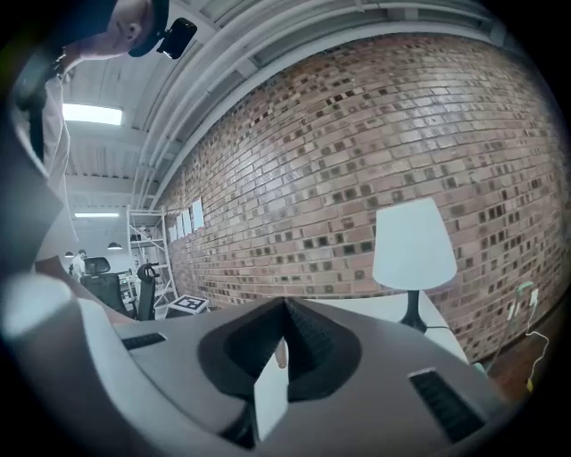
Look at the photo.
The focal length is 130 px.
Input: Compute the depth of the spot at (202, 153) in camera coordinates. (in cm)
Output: 113.5
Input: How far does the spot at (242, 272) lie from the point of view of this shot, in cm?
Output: 87.8
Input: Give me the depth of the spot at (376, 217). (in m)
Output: 0.495
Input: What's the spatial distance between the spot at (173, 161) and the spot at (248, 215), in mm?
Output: 1964
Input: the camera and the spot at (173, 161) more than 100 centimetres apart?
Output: Yep
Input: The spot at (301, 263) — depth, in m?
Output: 0.670
